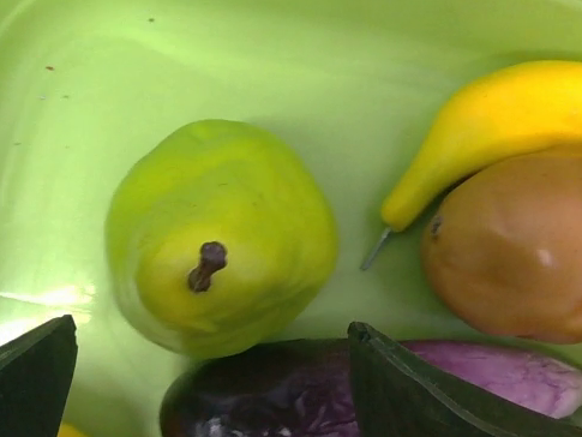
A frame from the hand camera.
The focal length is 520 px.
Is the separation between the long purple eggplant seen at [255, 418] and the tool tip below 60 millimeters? yes
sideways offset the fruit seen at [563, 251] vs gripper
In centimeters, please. Around 10.2 centimeters right.
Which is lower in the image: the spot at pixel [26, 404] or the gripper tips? In the image, the spot at pixel [26, 404] appears lower than the gripper tips.
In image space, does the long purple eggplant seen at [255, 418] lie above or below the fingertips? In the image, the long purple eggplant seen at [255, 418] is below the fingertips.
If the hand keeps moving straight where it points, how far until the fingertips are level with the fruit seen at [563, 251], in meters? Roughly 0.017 meters ahead of the tips.
